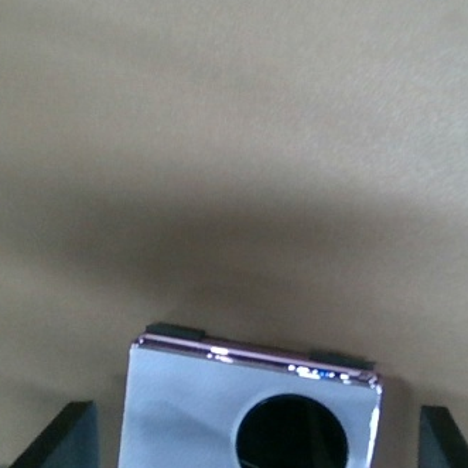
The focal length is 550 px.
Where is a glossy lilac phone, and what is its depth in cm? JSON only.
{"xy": [250, 451], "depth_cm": 15.3}
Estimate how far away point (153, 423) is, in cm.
15.5
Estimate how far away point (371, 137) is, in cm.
16.5
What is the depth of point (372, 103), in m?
0.165
